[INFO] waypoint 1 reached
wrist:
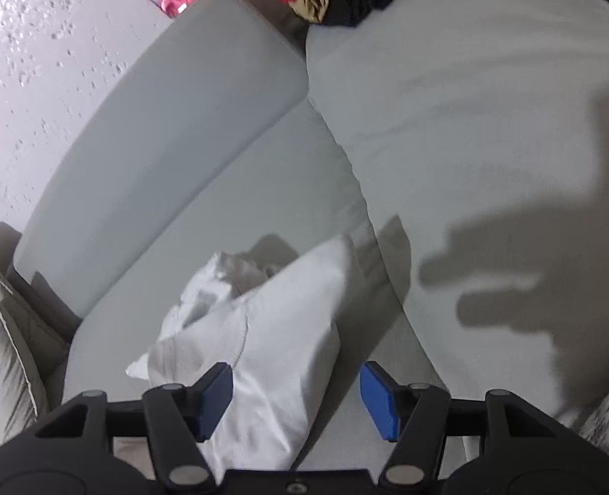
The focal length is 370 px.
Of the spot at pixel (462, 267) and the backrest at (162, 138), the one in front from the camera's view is the spot at pixel (462, 267).
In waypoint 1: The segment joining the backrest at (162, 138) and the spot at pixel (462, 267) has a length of 21.5 inches.
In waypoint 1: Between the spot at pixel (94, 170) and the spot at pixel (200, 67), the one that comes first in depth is the spot at pixel (200, 67).
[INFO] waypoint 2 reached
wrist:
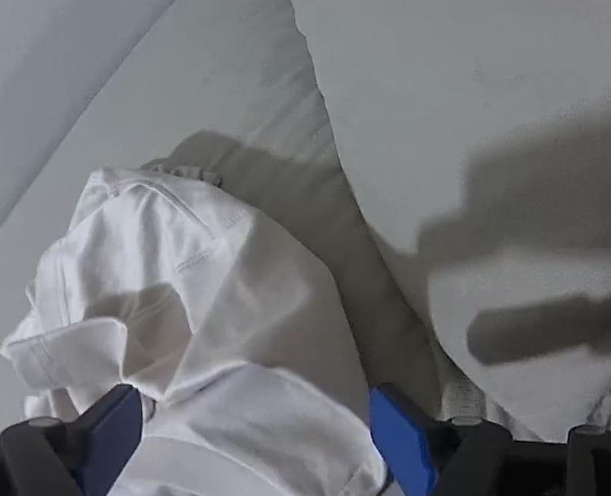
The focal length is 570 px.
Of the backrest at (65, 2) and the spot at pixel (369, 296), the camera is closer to the spot at pixel (369, 296).
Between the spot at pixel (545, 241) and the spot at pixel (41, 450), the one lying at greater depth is the spot at pixel (545, 241).
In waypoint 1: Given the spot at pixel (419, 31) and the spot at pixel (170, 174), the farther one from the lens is the spot at pixel (170, 174).
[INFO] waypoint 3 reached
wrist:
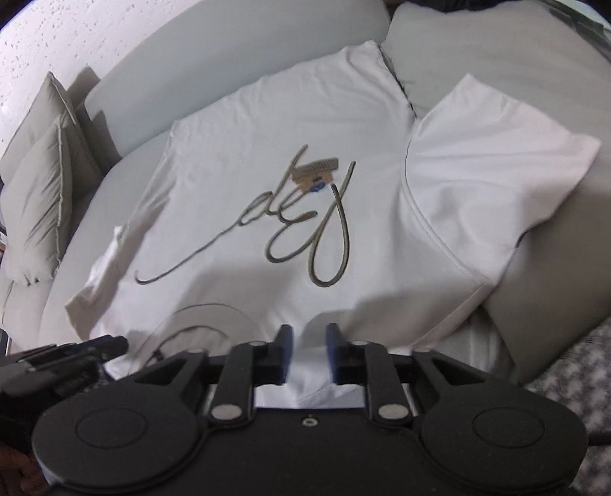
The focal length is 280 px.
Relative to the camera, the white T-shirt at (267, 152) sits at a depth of 13.0 inches.
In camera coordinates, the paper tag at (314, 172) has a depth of 10.8 inches.
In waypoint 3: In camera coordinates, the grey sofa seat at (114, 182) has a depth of 22.2 inches.
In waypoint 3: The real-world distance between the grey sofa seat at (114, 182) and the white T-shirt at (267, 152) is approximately 19.9 inches.
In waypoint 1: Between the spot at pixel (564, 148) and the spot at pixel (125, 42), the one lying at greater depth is the spot at pixel (125, 42).
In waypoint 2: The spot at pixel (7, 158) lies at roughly 26.9 inches from the camera.
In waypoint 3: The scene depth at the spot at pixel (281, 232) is 9.5 inches.
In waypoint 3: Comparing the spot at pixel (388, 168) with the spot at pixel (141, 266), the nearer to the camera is the spot at pixel (388, 168).
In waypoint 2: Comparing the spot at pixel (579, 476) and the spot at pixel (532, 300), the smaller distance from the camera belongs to the spot at pixel (579, 476).
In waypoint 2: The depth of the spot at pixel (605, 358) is 5.8 inches.
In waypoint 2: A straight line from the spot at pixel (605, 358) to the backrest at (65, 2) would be 24.8 inches long.
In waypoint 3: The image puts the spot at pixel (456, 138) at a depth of 8.1 inches.
